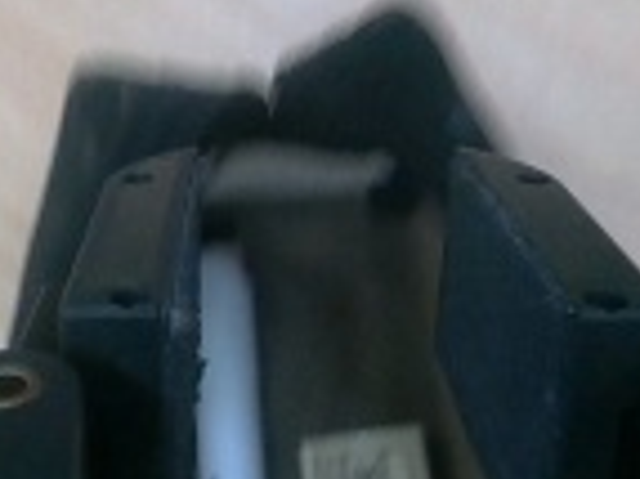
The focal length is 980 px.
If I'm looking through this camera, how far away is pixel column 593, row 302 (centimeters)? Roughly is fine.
approximately 8 centimetres

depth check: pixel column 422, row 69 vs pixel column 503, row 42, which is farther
pixel column 503, row 42

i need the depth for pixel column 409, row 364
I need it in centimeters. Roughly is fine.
approximately 20 centimetres

